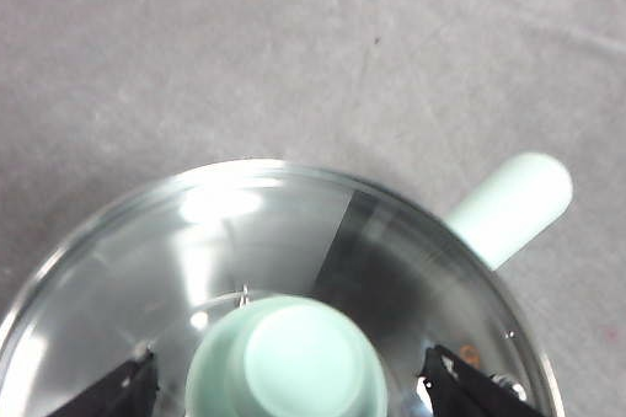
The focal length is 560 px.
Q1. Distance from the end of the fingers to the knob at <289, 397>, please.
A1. 0.8 centimetres

